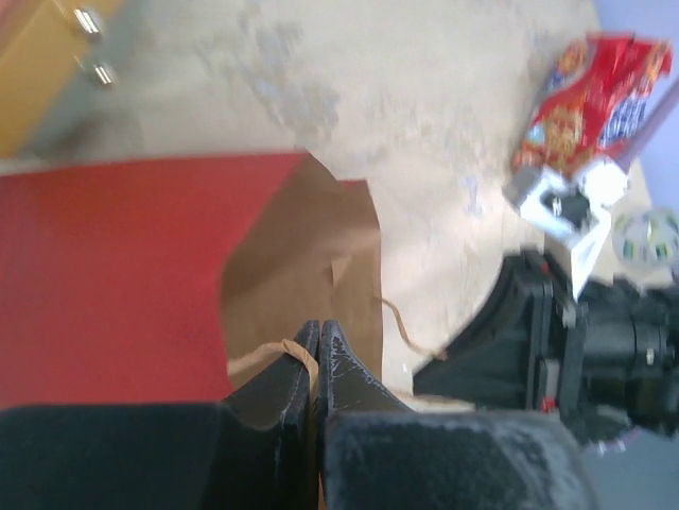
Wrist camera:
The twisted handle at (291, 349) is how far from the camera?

0.111 m

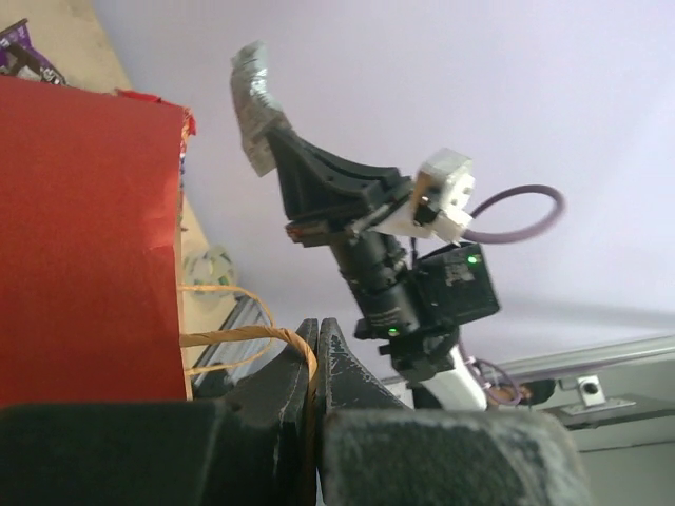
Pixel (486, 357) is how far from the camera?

0.888 m

